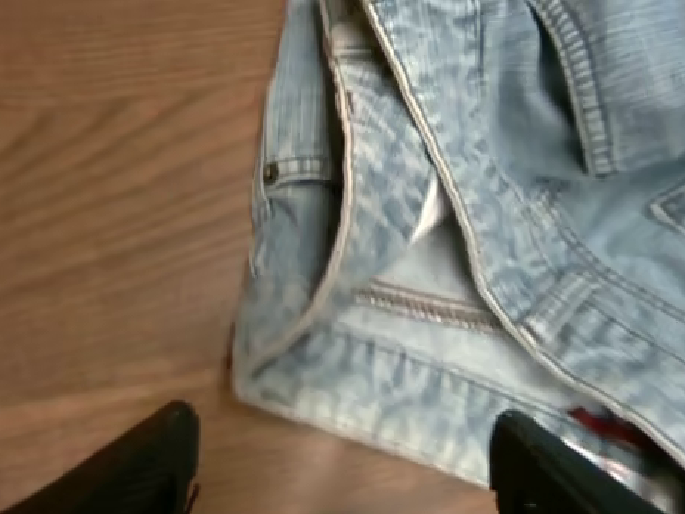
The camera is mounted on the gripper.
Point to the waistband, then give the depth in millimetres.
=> [362, 310], 205 millimeters
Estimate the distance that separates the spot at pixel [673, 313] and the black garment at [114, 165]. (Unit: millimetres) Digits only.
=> Not visible
